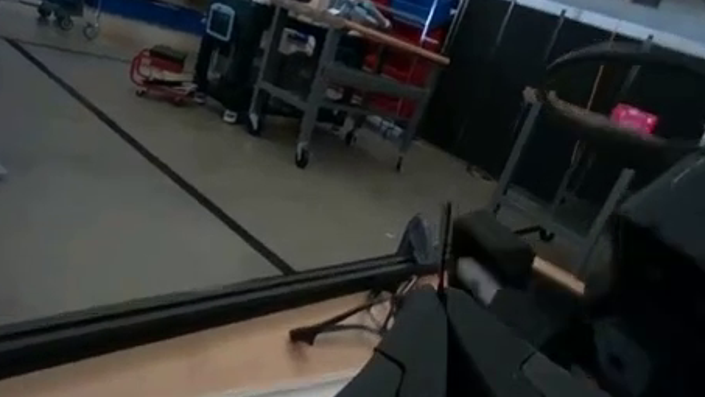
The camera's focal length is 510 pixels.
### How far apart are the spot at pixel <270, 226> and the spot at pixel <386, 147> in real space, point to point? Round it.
About 2.6 m

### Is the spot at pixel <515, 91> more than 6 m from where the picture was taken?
No

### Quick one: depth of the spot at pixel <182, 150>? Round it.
About 3.0 m

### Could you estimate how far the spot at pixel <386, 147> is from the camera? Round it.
About 4.8 m

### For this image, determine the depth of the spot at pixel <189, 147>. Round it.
About 3.1 m

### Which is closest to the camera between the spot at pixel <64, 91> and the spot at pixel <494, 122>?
The spot at pixel <64, 91>

